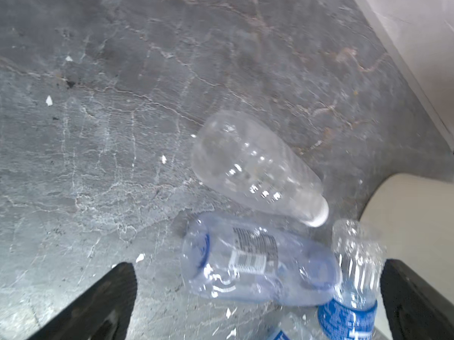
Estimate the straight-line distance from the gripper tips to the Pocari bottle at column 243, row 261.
around 3 inches
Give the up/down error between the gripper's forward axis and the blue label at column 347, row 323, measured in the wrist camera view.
down: 8 inches
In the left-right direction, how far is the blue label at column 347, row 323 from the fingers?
right: 4 inches
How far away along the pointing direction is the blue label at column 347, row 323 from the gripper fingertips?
around 4 inches
